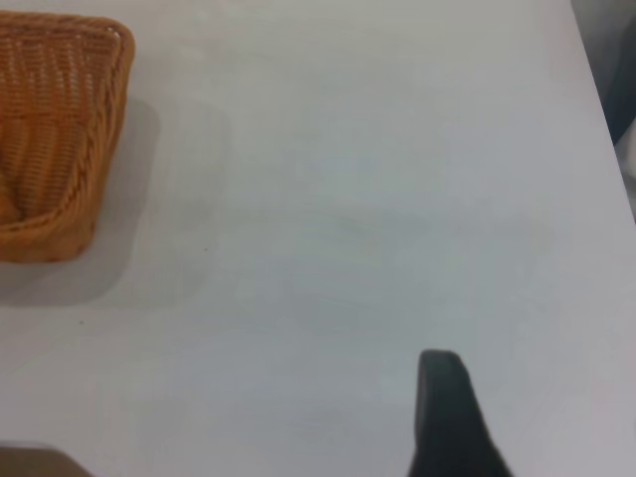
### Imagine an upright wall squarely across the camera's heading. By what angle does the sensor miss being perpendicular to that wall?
~31 deg

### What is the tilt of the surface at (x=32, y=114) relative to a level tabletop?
~45 deg

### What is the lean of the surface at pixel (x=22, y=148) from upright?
~87 deg

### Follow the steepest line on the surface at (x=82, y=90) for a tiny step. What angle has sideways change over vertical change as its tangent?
~24 deg

